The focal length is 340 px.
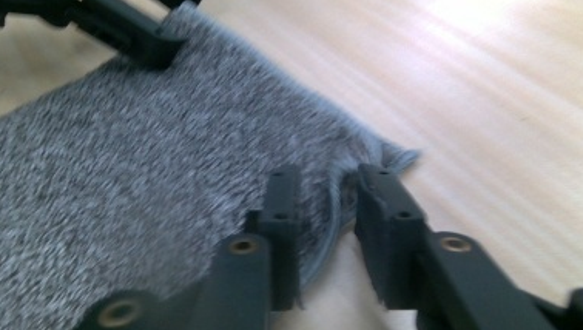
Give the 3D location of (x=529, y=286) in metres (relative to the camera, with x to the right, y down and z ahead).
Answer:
(0.075, 0.038, 0.102)

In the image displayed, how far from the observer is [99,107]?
0.505ft

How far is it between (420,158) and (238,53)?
0.100 meters

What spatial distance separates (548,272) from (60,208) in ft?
0.525

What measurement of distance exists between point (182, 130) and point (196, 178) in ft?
0.096

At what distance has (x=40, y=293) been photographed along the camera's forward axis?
0.094m

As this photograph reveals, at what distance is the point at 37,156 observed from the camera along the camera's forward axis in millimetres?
133

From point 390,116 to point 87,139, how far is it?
127 millimetres

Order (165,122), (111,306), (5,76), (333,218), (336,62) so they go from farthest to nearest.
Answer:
(5,76)
(336,62)
(165,122)
(333,218)
(111,306)

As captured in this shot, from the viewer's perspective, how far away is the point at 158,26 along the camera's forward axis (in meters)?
0.154

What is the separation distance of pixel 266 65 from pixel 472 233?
11.5 centimetres

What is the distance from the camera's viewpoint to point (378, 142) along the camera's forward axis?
122mm

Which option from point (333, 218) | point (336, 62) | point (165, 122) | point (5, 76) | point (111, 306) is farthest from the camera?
point (5, 76)

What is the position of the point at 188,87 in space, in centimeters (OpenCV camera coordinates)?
(-4.8, -3.6, 15.7)

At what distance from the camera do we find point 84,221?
10.7cm

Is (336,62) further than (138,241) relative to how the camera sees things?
Yes

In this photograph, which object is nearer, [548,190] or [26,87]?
[548,190]

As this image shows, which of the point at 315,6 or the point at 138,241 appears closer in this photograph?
the point at 138,241

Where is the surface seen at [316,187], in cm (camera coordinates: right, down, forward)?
(0.8, 0.7, 10.7)

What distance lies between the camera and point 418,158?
13.2 cm

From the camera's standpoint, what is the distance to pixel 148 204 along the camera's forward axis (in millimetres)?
110

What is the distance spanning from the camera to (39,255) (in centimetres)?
10.0

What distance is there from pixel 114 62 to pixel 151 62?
0.028 m
